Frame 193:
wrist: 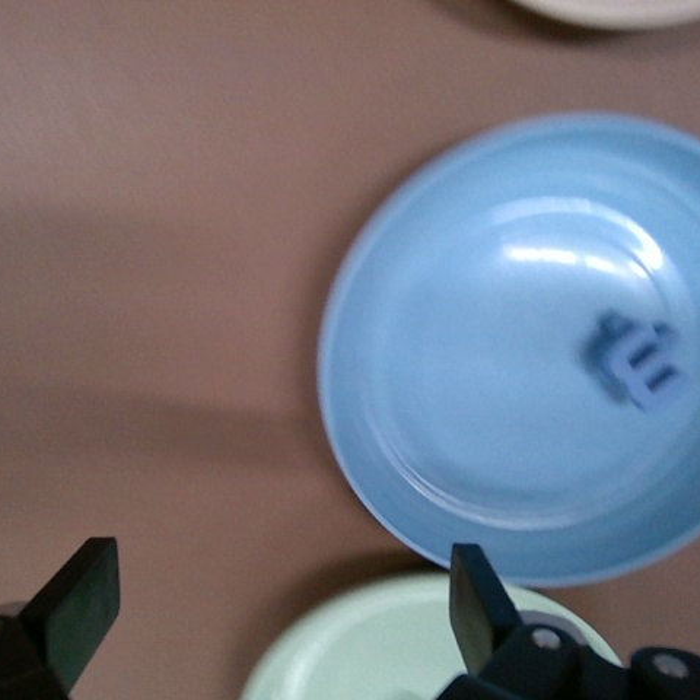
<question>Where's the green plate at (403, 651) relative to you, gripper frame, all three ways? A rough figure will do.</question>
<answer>5 cm to the right, 10 cm down and 11 cm forward, relative to the hand.</answer>
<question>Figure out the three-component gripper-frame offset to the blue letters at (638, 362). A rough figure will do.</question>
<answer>Move 15 cm to the right, 5 cm up and 8 cm forward.</answer>
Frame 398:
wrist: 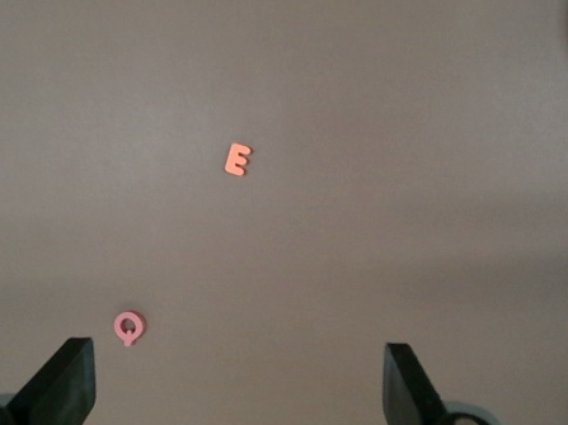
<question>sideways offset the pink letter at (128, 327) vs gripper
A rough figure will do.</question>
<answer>15 cm to the left, approximately.</answer>
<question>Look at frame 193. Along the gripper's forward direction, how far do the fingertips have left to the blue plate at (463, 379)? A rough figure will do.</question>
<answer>Around 9 cm forward.</answer>
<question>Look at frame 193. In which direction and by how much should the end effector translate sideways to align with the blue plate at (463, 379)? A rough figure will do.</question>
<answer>Around 7 cm to the right.</answer>
